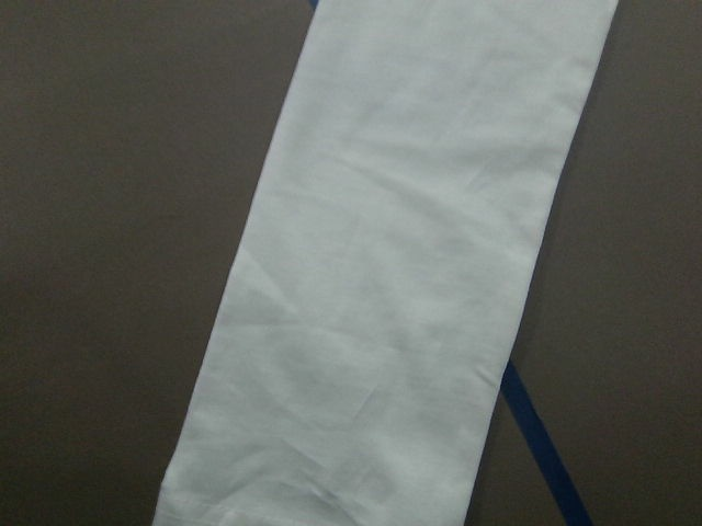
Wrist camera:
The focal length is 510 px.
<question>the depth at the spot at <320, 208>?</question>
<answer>22.5 centimetres.</answer>
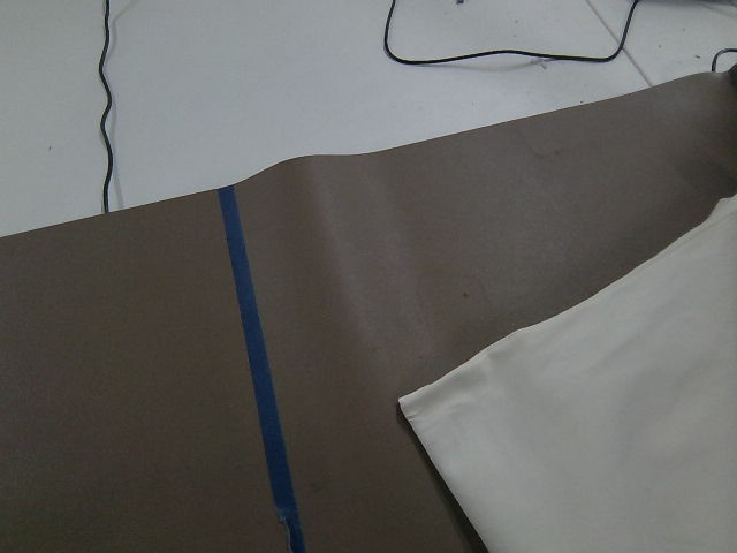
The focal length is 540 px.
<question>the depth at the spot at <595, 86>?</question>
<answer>52.5 centimetres.</answer>
